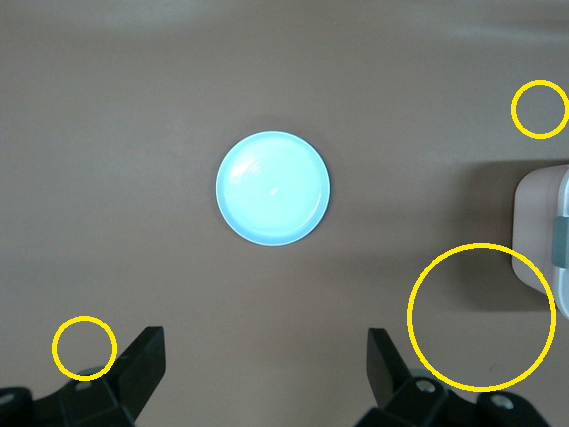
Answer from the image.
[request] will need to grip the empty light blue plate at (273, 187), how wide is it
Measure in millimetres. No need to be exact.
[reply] 187 mm.
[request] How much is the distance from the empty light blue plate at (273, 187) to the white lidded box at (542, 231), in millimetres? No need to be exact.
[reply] 401 mm.
